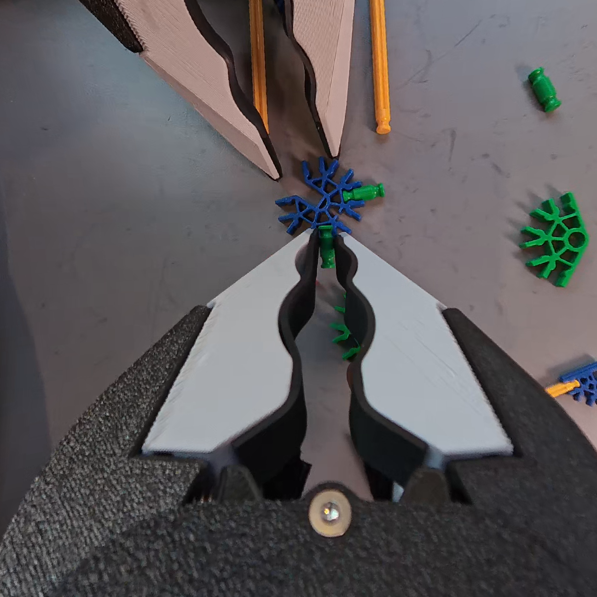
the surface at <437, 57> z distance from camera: 0.148 metres
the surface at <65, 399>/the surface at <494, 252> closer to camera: the surface at <494, 252>
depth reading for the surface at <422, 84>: 0.150 metres
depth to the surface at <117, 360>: 0.182 metres
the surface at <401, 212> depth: 0.154 metres
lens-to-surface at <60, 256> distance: 0.187 metres
